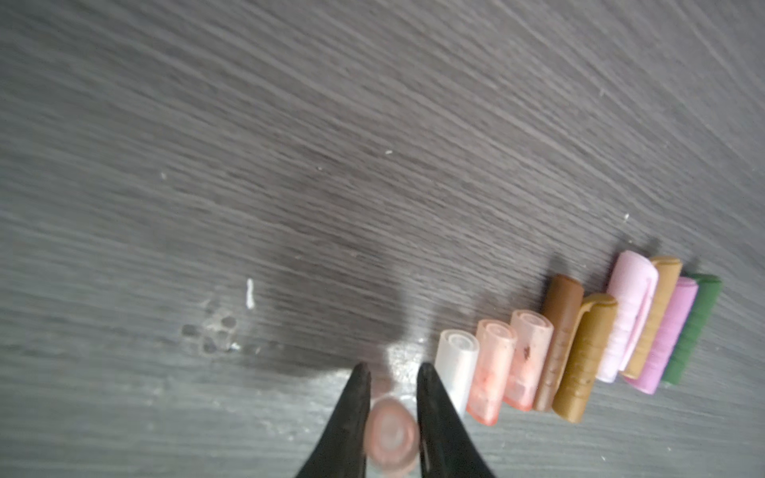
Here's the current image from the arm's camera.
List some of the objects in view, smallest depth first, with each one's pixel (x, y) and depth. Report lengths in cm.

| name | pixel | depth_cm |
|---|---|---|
| white marker cap | [457, 355] | 10.1 |
| golden brown marker cap | [562, 303] | 11.2 |
| golden brown marker cap | [598, 312] | 11.9 |
| golden brown marker cap | [669, 268] | 12.4 |
| green marker cap | [673, 377] | 14.2 |

